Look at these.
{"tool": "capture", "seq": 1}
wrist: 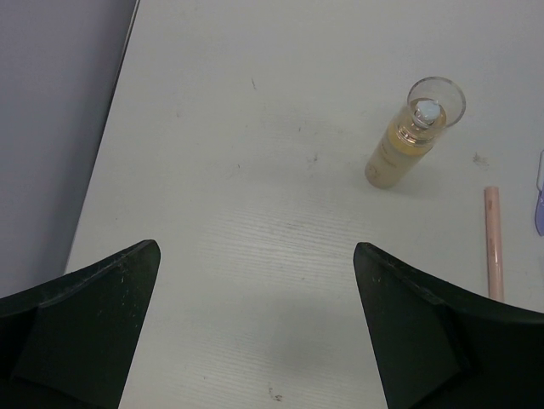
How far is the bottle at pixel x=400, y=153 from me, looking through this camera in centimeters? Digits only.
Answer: 29.0
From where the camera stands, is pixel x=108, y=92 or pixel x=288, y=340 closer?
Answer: pixel x=288, y=340
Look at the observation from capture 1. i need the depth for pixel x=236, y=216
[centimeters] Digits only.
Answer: 40.3
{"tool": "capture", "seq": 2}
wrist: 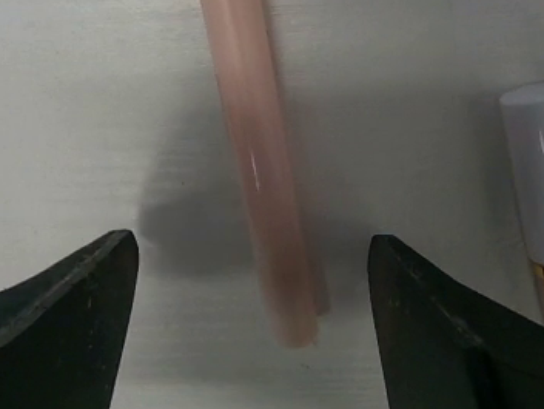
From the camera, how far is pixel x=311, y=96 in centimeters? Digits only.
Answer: 13.6
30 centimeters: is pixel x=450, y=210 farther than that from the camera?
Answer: nope
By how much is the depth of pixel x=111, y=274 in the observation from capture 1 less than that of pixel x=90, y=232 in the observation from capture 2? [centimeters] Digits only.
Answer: 5.2
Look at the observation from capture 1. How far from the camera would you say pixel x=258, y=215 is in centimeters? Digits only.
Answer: 40.1
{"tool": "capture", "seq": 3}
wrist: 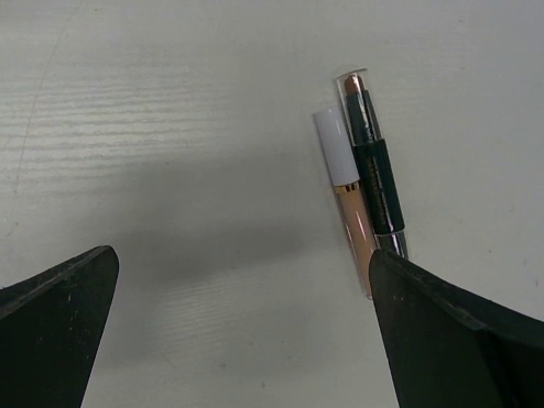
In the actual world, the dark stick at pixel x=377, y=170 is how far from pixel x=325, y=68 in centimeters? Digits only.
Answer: 5.9
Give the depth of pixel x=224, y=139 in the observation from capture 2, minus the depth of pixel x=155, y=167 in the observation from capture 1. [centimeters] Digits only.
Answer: -28.5
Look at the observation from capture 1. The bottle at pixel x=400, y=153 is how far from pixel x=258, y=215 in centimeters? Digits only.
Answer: 17.7
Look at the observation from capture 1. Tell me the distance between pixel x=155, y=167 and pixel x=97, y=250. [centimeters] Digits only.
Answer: 12.5
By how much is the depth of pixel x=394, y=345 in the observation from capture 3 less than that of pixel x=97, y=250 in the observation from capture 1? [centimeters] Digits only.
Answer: 28.7
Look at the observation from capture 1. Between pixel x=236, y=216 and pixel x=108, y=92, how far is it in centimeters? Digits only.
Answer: 27.4
